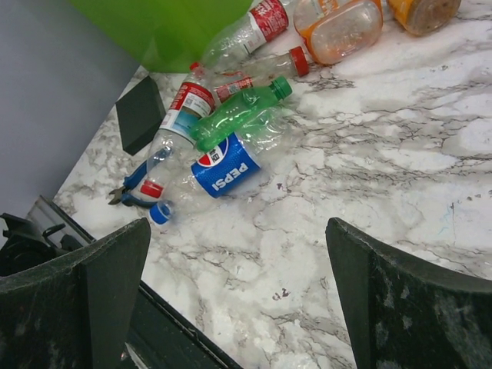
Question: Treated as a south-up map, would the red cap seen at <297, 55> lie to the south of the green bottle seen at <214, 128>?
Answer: yes

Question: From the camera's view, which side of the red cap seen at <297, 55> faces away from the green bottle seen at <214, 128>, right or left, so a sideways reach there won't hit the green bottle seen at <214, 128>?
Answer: right

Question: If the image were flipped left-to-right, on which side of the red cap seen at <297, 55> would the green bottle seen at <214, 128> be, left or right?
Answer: right

